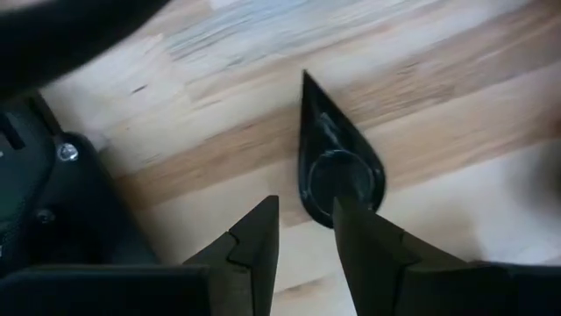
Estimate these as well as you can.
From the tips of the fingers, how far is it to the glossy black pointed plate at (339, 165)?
It's 5.1 cm.
